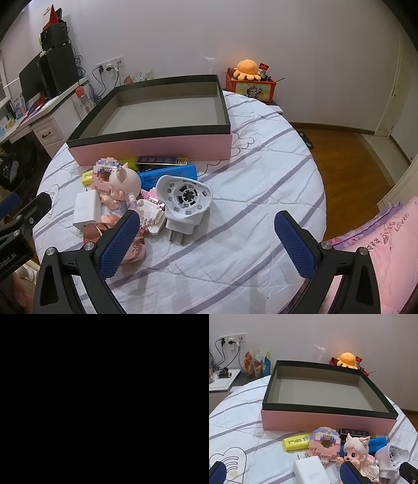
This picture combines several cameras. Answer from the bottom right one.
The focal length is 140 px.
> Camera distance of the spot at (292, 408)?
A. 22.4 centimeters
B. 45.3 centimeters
A
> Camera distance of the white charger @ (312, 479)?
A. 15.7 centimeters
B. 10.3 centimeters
A
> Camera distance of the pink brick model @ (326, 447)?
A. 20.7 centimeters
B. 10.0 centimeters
A
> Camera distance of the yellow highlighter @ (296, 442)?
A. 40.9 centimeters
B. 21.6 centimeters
B
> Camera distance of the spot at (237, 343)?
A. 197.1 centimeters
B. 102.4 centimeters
B
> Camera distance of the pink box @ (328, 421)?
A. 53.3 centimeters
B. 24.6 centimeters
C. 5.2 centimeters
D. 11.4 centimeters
B
